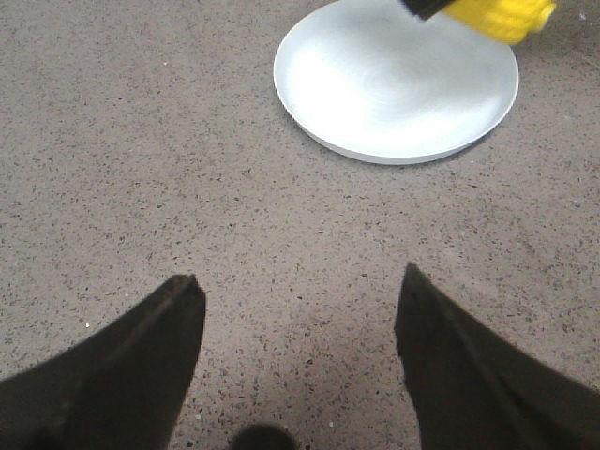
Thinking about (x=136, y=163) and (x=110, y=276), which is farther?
(x=136, y=163)

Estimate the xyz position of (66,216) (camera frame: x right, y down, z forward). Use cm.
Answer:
(-16.0, 0.8, 31.5)

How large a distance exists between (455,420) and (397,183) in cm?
23.8

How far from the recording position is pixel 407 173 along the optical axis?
0.32 m

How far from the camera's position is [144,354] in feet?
0.29

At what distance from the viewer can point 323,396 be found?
243mm

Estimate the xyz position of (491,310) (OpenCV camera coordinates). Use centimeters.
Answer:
(10.8, 6.1, 26.3)

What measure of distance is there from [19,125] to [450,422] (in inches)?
15.33

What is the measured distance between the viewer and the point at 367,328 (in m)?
0.26

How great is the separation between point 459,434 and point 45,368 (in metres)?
0.07

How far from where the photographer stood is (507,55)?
352 mm

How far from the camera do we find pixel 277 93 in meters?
0.34

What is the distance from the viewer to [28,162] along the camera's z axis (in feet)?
1.13

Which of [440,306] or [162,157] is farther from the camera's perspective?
[162,157]

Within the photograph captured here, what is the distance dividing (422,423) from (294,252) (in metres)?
0.19

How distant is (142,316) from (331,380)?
0.582ft

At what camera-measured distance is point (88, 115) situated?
369 mm

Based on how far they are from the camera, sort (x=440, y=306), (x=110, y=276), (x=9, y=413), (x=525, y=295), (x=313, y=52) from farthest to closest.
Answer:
(x=313, y=52), (x=110, y=276), (x=525, y=295), (x=440, y=306), (x=9, y=413)

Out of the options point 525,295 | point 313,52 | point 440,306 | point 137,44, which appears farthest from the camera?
point 137,44

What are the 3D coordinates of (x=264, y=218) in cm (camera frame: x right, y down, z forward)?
(-2.4, 1.0, 30.6)

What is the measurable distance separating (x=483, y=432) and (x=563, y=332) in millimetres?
214

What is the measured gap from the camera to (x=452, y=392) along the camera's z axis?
88mm

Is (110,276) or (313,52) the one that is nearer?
(110,276)
